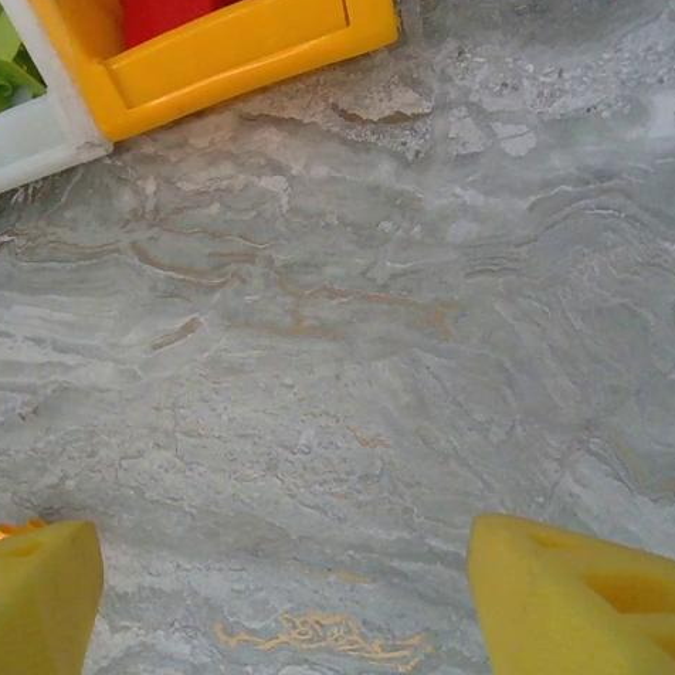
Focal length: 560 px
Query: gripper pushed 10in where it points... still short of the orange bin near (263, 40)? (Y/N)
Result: N
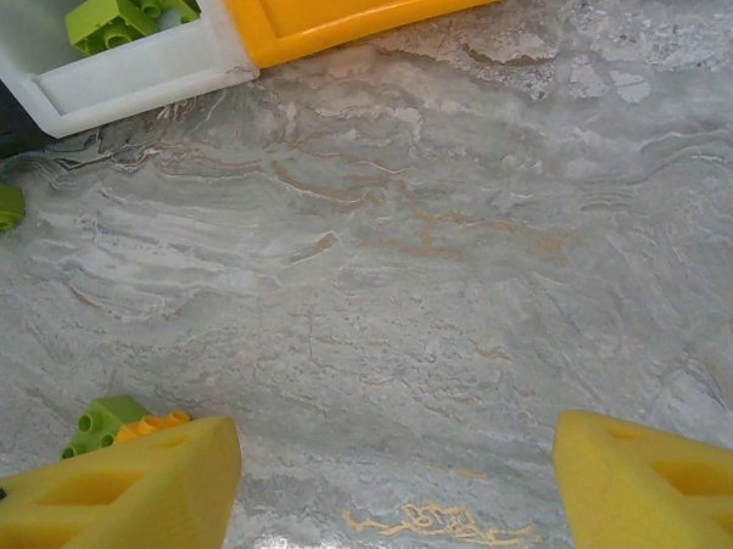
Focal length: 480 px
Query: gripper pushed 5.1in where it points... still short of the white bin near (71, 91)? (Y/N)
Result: Y
